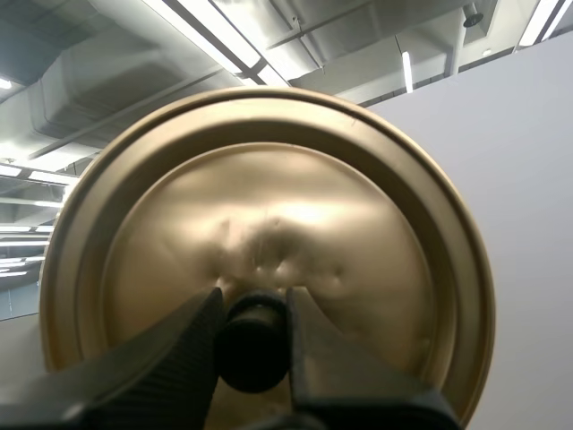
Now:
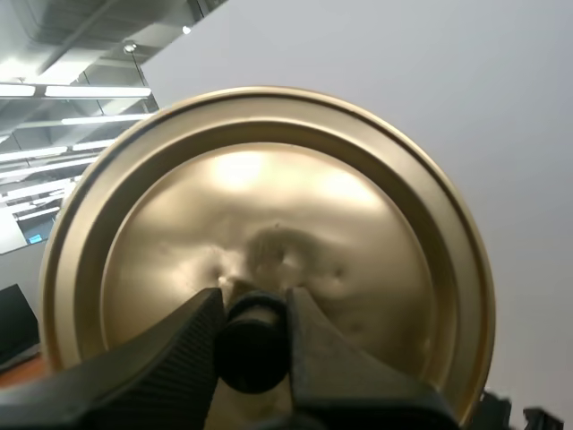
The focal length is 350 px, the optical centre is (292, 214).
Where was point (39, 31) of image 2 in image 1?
[46, 125]
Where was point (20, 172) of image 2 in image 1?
out of view
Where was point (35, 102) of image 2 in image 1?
[14, 182]
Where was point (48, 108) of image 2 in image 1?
[24, 189]
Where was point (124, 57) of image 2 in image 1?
hidden
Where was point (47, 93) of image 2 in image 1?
[31, 176]
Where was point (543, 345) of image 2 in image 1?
out of view
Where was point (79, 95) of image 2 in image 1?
[62, 182]
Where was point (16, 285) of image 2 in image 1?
out of view
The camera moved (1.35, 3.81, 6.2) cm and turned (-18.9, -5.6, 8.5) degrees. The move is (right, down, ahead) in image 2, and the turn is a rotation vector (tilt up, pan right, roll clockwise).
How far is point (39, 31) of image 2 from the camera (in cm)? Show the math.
In image 1: (46, 125)
Lens distortion: small
With the camera's turn undone = (46, 125) rotated by (18.9, 5.6, -8.5) degrees = (47, 38)
Parallax in x = 47 - 39 = 8 px, too small to triangulate
Depth ≈ 297.5 cm
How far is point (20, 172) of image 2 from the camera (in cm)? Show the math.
In image 1: out of view, so can't triangulate
Depth ≈ 457.5 cm
